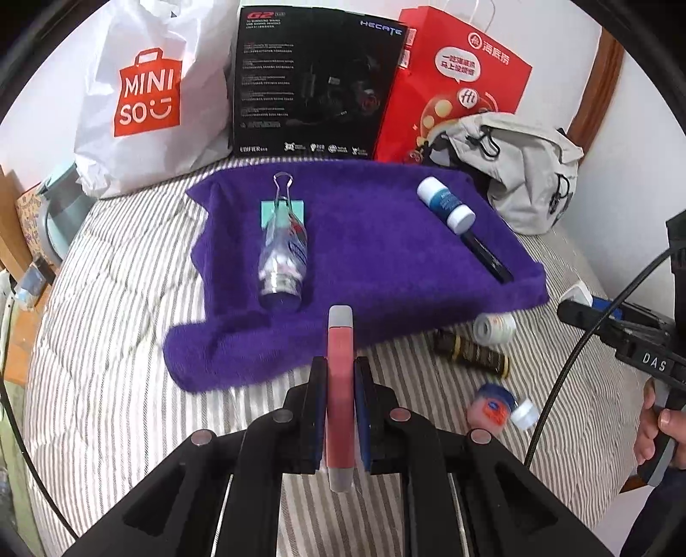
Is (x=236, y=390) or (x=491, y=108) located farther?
(x=491, y=108)

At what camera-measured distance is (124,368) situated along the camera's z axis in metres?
0.149

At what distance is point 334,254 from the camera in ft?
0.782

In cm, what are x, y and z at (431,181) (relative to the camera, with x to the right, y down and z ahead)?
(11.7, -14.6, 29.4)

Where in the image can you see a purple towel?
(365, 256)

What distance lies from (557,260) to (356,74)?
43.0 cm

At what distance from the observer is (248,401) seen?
0.160m

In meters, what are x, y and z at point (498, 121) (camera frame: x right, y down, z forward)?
(0.211, -0.233, 0.241)

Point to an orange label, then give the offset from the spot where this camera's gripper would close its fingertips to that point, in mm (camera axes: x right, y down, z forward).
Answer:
[490,410], offset (113, 49, 28)

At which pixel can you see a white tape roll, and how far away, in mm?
(492, 327), 194 mm

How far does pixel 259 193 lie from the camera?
0.258m

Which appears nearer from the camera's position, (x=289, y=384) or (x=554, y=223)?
(x=289, y=384)

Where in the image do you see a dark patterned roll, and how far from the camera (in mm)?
(472, 353), 195 mm

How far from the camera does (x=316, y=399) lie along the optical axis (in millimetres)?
86

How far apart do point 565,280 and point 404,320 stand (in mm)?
344

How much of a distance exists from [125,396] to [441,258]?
31.7cm

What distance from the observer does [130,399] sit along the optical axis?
0.137 m

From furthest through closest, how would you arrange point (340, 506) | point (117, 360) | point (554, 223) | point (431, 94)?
point (554, 223) → point (431, 94) → point (117, 360) → point (340, 506)

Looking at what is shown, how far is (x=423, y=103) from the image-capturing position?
0.278 m

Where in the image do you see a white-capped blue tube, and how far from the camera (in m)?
(446,203), 0.279 m

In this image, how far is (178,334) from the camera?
132 mm

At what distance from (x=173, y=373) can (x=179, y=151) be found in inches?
10.63
